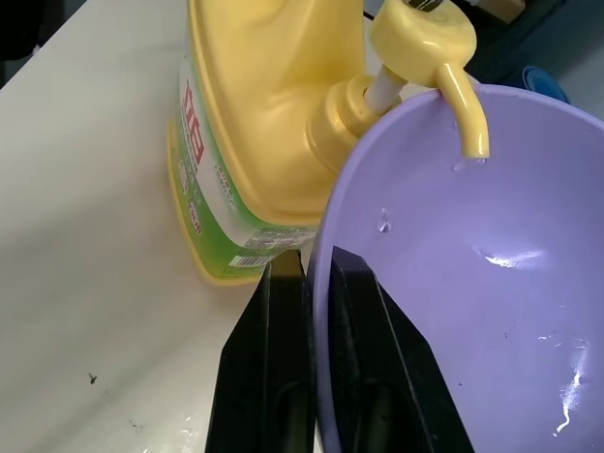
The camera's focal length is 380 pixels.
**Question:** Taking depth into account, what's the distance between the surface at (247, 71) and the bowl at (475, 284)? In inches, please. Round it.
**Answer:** Roughly 5 in in a straight line.

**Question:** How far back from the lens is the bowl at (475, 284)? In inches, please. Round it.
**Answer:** Roughly 5 in from the viewpoint.

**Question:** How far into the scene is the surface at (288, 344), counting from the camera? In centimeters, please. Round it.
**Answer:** Maybe 6 cm.

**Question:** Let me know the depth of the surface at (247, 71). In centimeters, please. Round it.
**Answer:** 16 cm or so.

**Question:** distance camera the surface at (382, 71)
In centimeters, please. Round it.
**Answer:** 13 cm, roughly.

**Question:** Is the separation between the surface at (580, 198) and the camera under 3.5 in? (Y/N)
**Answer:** N

